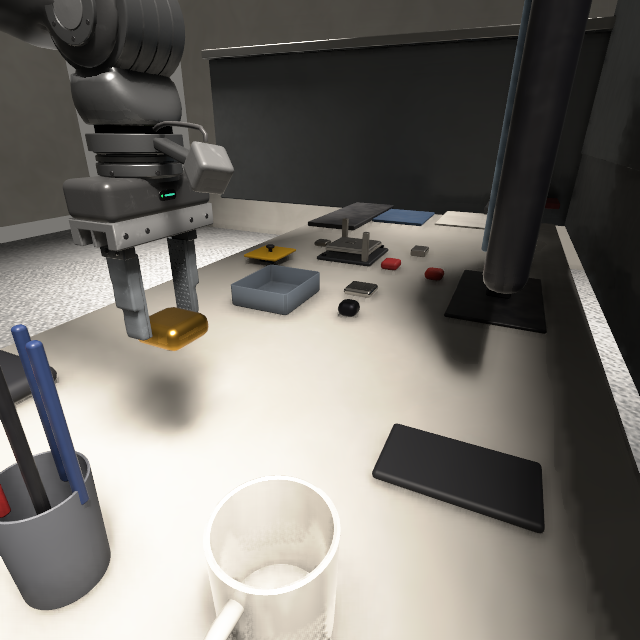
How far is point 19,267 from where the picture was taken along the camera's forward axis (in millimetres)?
3503

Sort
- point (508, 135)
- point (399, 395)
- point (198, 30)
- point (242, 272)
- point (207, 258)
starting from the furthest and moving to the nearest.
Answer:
point (198, 30)
point (207, 258)
point (242, 272)
point (399, 395)
point (508, 135)

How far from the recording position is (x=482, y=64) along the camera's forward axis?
1.719m

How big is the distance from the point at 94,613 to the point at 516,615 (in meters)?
0.311

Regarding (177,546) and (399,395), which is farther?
(399,395)

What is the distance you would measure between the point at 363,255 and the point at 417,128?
3.744 ft

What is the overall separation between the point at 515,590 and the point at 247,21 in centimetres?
487.7

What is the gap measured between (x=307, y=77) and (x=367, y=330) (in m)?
1.777

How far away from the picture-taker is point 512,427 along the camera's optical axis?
0.500m

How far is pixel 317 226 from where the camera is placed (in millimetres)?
1558

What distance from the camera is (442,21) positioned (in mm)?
3347

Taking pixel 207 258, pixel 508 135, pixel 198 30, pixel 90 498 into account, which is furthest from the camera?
pixel 198 30

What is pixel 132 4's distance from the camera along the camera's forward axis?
25.8cm

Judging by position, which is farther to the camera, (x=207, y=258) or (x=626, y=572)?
(x=207, y=258)

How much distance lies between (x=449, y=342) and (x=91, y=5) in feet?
2.043

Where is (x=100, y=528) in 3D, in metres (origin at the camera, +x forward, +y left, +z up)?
(0.319, 0.170, -0.161)

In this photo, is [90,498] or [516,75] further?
[516,75]

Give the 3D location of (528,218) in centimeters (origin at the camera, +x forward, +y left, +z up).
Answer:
(44.0, -22.3, 10.8)

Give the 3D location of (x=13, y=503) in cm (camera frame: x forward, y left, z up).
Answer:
(31.1, 23.2, -13.9)

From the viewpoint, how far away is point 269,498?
0.997 feet

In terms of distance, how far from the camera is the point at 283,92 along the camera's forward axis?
2.107 metres

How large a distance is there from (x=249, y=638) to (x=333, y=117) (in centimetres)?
217.0

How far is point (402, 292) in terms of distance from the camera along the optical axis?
0.924 meters
